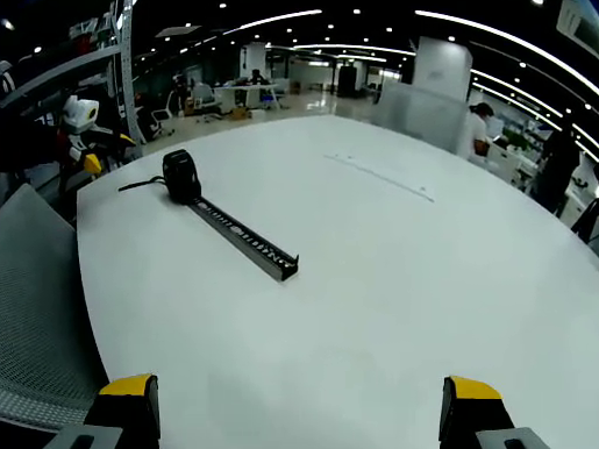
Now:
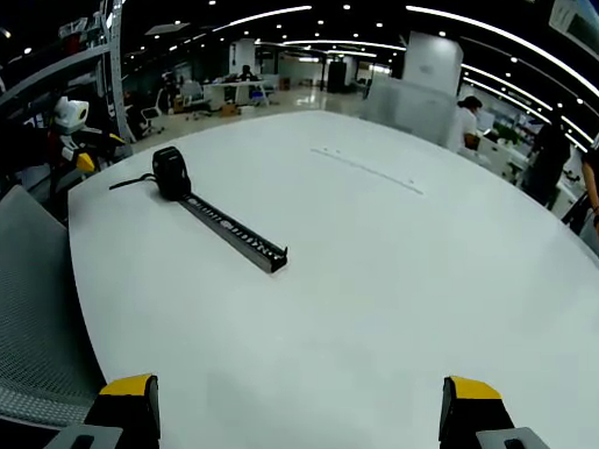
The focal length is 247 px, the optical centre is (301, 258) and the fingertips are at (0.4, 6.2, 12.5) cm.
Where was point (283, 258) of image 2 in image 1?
[294, 266]
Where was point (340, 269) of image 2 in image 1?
[350, 276]
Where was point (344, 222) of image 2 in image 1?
[355, 229]
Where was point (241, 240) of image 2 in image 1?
[251, 246]
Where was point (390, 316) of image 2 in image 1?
[397, 324]
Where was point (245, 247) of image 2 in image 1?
[256, 253]
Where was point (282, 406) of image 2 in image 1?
[286, 412]
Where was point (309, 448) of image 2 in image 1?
out of view
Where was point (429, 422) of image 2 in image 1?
[430, 424]
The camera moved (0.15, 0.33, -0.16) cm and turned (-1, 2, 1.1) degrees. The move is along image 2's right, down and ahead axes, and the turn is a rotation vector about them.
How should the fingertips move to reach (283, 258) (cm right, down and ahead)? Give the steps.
Same point in image 1: (294, 266)
Lens distortion: small
Without the rotation = (294, 266) rotated by (1, -2, -1.1) degrees = (285, 262)
Parallax in y = 262 − 258 = 4 px, too small to triangulate
Depth by eye ≈ 27.2 cm
Right of the camera = (x − centre x) × depth / focal length = (283 − 301) × 27.2 / 247 = -2.0 cm
Down from the camera = (y − centre y) × depth / focal length = (258 − 258) × 27.2 / 247 = 0.0 cm
From the fingertips = (right, down, depth) − fingertips = (-2.0, 0.0, 27.2) − (0.4, 6.2, 12.5) = (-2.4, -6.2, 14.7) cm
Between the fingers? no
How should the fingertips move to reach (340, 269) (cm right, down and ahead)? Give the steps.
Same point in image 1: (350, 276)
Lens distortion: small
Without the rotation = (350, 276) rotated by (1, -2, -1.1) degrees = (341, 271)
Parallax in y = 271 − 269 = 2 px, too small to triangulate
Depth by eye ≈ 28.5 cm
Right of the camera = (x − centre x) × depth / focal length = (340 − 301) × 28.5 / 247 = 4.5 cm
Down from the camera = (y − centre y) × depth / focal length = (269 − 258) × 28.5 / 247 = 1.3 cm
From the fingertips = (right, down, depth) − fingertips = (4.5, 1.3, 28.5) − (0.4, 6.2, 12.5) = (4.1, -4.9, 16.0) cm
Between the fingers? no
